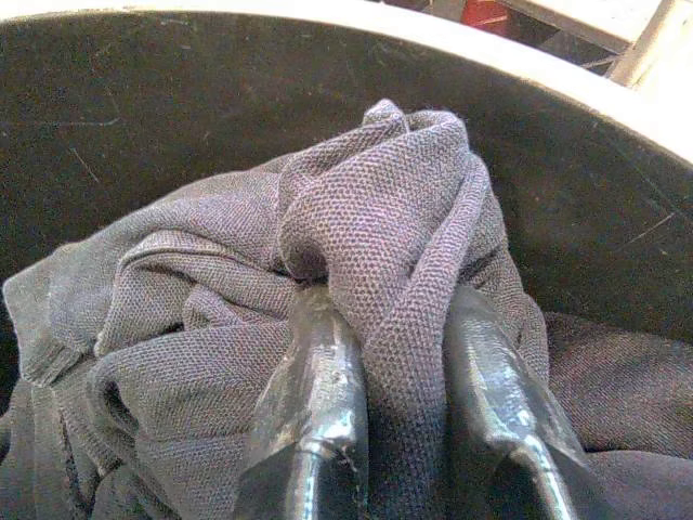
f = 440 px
Relative to the camera, pixel (210, 52) sits at a depth of 128 millimeters.
Judging by eye, pixel (508, 446) is 55 millimeters from the camera.
The depth of pixel (450, 364) is 66 millimeters.
